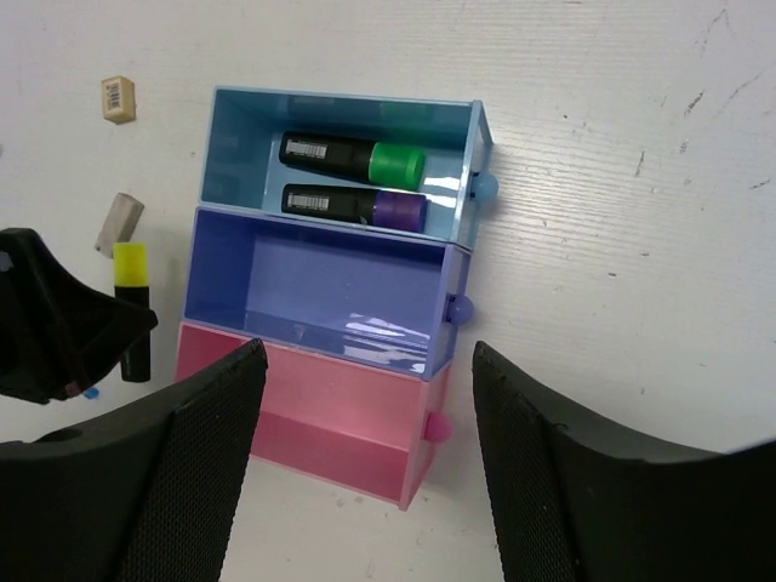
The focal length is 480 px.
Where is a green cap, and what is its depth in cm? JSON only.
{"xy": [394, 164], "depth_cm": 31.0}
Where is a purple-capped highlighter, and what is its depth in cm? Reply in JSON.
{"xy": [397, 211], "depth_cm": 31.2}
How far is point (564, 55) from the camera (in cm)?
29.6
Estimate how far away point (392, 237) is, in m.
0.259
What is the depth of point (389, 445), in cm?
33.6
